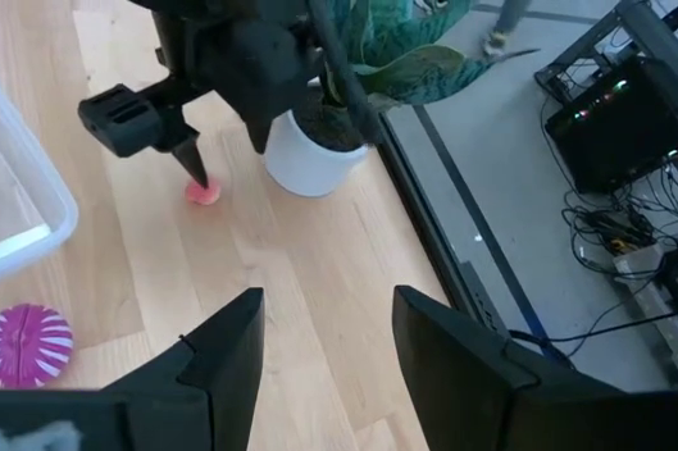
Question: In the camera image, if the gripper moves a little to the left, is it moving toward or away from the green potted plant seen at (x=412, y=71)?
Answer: Away from.

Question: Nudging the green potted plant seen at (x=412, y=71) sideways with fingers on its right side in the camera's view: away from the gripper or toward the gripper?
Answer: Toward the gripper.

